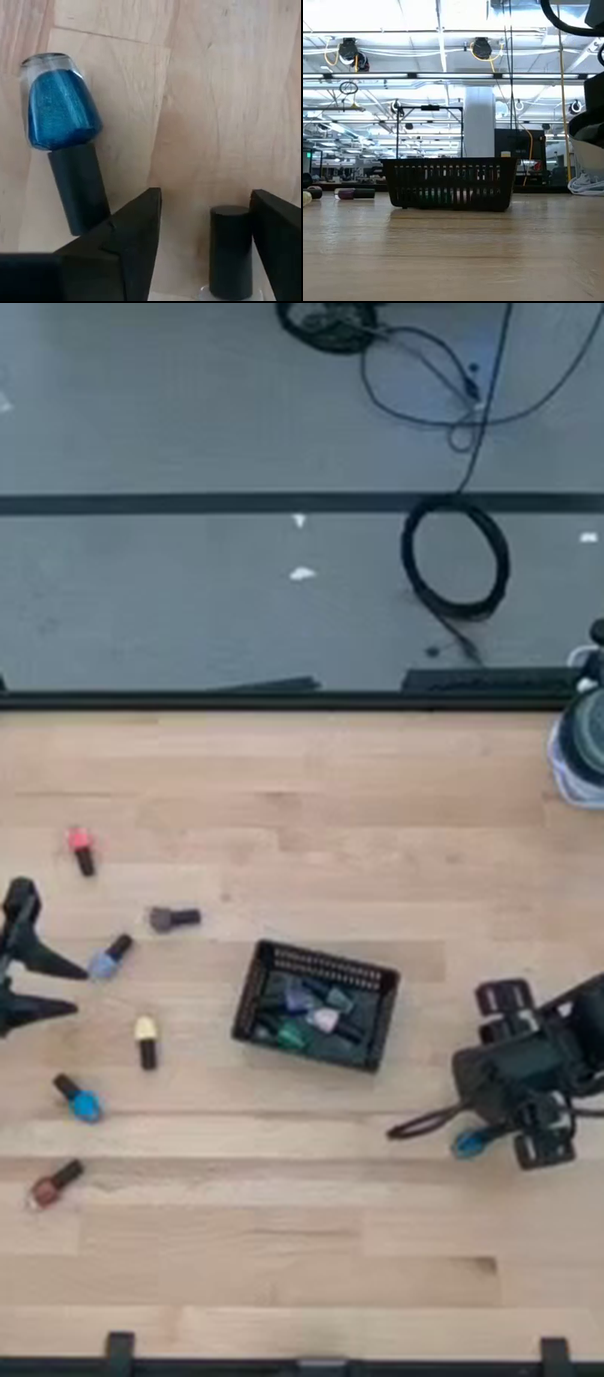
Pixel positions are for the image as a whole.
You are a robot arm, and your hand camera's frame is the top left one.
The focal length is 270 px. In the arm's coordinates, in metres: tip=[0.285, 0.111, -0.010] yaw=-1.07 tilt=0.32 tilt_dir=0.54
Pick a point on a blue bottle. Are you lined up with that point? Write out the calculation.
Blue bottle: at (62, 143)
Spot straight below the gripper: (201, 198)
Error right in the image ≈ -0.045 m
Error up in the image ≈ 0.022 m
Image right, in the arm's axes = (cos(yaw), sin(yaw)) = (cos(-1.07), sin(-1.07)) = (0.480, -0.877)
Image up, in the arm's axes = (-sin(yaw), cos(yaw)) = (0.877, 0.480)
Move = error right × image right + error up × image up = -0.045 × (0.480, -0.877) + 0.022 × (0.877, 0.480) = (-0.002, 0.050) m
Target = tip + move = (0.285, 0.111) + (-0.002, 0.050) = (0.283, 0.161) m
Length of the move = √((-0.002)² + 0.050²) = 0.050 m
Lined up (within 0.02 m)? 0.050 ≥ 0.02, so no
